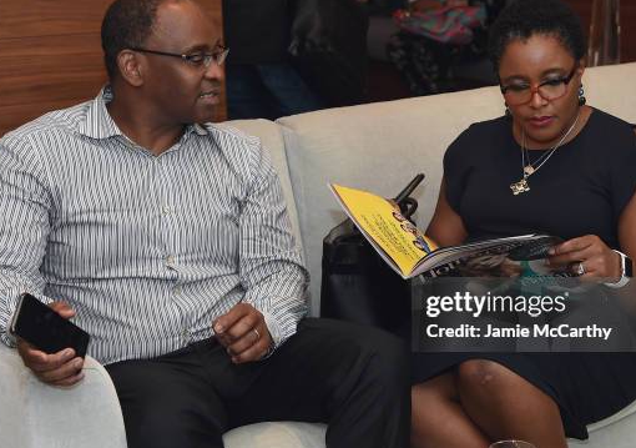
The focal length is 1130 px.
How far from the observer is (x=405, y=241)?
84.6 inches

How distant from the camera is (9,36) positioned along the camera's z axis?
2.97 metres

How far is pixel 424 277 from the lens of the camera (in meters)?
2.23

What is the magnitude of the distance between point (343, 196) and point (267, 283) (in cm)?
23

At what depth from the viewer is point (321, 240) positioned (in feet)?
8.34

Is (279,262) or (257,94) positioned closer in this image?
(279,262)

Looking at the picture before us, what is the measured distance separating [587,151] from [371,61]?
400 centimetres

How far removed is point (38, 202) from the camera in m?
2.08

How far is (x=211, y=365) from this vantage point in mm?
2120

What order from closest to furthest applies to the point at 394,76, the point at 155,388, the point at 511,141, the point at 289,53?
1. the point at 155,388
2. the point at 511,141
3. the point at 289,53
4. the point at 394,76

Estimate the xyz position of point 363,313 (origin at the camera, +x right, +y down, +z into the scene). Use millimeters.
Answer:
(93, 184, 2307)

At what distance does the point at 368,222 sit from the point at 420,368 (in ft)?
0.99

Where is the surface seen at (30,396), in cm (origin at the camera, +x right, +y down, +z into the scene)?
(-46, 27, 180)

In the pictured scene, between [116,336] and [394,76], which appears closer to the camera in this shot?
[116,336]

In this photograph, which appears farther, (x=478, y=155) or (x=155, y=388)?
(x=478, y=155)

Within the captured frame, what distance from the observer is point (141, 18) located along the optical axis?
2190mm

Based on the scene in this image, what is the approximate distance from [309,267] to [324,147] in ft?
0.91

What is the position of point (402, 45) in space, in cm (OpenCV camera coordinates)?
(42, -88, 557)

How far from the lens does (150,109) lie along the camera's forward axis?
221 centimetres

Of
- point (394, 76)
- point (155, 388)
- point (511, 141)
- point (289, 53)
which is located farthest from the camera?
point (394, 76)

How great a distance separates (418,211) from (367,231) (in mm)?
580

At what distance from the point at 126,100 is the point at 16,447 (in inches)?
28.5

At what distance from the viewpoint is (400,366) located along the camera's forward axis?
2.08m
